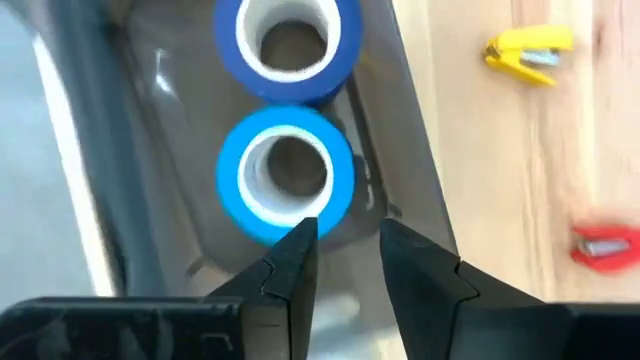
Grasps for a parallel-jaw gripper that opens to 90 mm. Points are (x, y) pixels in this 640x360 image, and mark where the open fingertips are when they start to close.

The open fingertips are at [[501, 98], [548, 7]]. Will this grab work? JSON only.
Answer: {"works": true}

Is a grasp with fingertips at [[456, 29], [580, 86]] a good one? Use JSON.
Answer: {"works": true}

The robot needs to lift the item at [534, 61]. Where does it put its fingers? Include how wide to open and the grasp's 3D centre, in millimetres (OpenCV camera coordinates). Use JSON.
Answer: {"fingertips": [[502, 94], [541, 9]], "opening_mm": 49, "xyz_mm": [112, -73, 180]}

